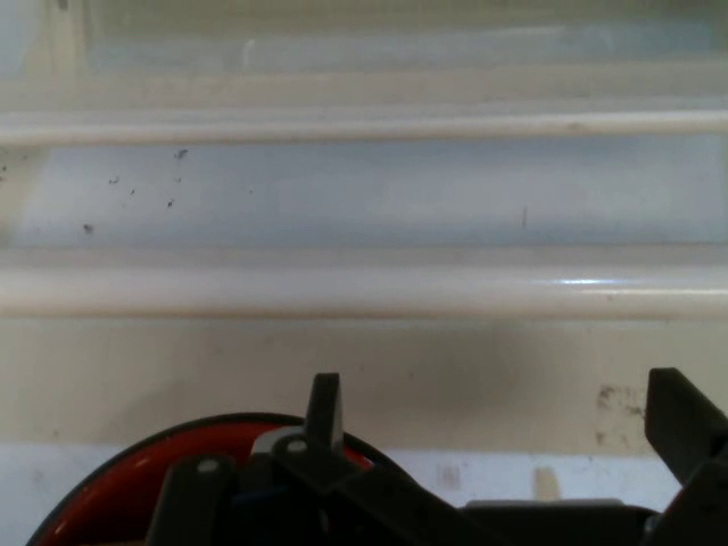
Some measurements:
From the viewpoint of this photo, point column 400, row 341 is 0.300 metres away.
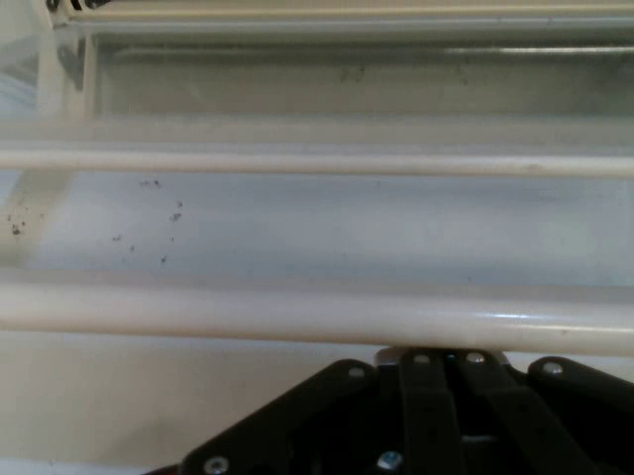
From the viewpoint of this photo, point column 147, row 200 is 0.363 metres away.
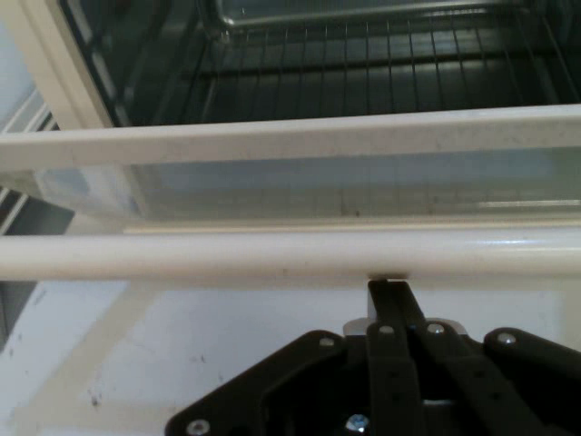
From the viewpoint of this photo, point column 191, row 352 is 0.441 metres away.
